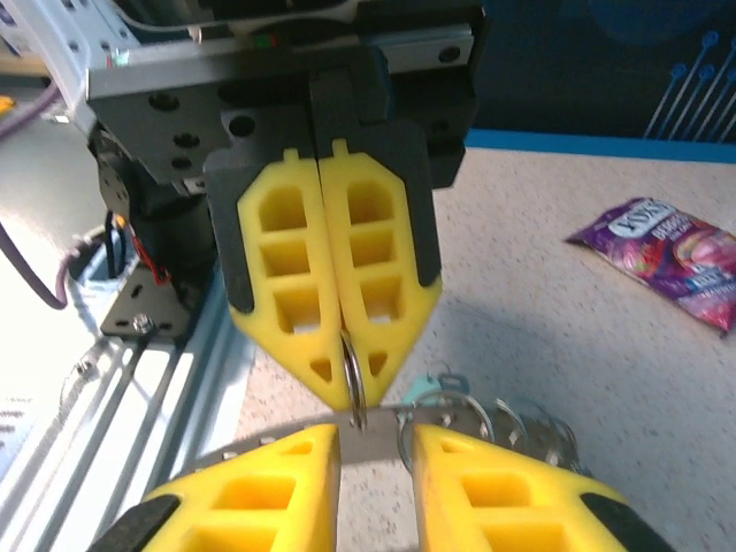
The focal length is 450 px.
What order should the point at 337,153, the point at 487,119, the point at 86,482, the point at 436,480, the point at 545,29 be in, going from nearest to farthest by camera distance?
1. the point at 436,480
2. the point at 337,153
3. the point at 86,482
4. the point at 545,29
5. the point at 487,119

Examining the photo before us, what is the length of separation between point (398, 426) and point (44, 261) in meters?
0.442

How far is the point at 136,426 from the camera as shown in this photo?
0.305 meters

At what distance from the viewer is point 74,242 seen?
435 millimetres

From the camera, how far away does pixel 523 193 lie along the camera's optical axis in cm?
52.4

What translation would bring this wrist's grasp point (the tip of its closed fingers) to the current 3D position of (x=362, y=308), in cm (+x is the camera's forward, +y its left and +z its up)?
(1.2, 0.3, 2.8)

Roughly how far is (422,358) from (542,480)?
290 millimetres

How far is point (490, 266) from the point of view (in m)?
0.433

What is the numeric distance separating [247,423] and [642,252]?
37.7 centimetres

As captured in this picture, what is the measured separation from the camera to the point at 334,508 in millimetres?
83

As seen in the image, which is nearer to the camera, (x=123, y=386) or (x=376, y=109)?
(x=376, y=109)

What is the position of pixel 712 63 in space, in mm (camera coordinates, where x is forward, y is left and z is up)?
(578, -444, 281)

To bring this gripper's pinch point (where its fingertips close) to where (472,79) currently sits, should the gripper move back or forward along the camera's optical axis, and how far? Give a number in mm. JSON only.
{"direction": "forward", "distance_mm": 39}

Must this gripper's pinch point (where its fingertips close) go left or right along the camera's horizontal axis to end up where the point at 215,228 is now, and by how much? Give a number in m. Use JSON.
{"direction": "left", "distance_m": 0.036}

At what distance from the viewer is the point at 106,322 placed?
355mm

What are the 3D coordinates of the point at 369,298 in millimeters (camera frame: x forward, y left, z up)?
(109, 0, -4)

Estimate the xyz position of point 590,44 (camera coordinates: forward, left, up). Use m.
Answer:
(0.565, -0.280, 0.300)

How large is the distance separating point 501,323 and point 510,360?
0.038 metres

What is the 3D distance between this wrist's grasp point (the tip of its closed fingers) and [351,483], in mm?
214

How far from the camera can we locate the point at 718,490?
0.957 feet

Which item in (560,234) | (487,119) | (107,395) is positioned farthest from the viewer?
(487,119)

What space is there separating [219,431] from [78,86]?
0.248m

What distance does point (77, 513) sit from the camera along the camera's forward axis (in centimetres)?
26.5

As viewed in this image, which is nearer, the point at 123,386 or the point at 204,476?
the point at 204,476

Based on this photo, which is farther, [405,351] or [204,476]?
[405,351]

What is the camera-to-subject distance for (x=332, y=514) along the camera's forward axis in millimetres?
81
